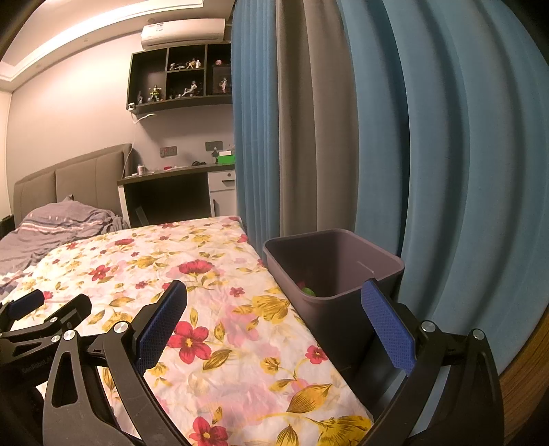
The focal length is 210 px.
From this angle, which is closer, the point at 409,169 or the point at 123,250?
the point at 409,169

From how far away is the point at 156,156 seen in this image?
1776mm

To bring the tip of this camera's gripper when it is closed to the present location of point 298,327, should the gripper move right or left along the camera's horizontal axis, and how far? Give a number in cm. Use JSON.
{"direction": "right", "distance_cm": 3.4}

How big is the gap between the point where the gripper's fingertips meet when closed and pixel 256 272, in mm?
303

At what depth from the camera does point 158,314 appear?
73mm

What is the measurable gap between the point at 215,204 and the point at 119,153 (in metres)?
1.081

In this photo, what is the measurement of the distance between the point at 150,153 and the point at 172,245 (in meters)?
1.680

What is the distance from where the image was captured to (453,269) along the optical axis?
24.2cm

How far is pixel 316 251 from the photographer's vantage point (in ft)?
1.708

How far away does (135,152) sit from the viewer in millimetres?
1670

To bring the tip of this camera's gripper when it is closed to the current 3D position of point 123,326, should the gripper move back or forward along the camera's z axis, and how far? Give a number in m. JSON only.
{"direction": "back", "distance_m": 0.070}

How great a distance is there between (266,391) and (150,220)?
184.2 cm

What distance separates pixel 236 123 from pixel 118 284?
1241mm

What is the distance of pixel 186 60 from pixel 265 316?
214.6 cm

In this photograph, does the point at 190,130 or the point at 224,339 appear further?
the point at 190,130

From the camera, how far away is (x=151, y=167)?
178.6 centimetres

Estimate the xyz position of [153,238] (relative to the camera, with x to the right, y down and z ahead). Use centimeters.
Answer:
(-39.1, 4.3, 60.8)

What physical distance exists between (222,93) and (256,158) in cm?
114.6

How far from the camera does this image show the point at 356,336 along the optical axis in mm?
351

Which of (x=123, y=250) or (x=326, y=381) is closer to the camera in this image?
(x=326, y=381)

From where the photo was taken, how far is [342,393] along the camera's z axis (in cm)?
16.9

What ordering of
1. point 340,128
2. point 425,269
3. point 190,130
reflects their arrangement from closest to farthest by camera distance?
point 425,269 → point 340,128 → point 190,130

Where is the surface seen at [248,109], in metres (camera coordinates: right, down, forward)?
(-0.134, -0.614, 1.008)

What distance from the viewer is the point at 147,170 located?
164.7cm

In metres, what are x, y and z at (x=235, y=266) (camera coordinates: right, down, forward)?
(-0.083, 0.090, 0.453)

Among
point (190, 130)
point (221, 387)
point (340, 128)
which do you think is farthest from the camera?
point (190, 130)

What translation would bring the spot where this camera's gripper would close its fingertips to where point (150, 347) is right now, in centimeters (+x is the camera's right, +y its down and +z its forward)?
(-4.9, 1.1, -6.8)
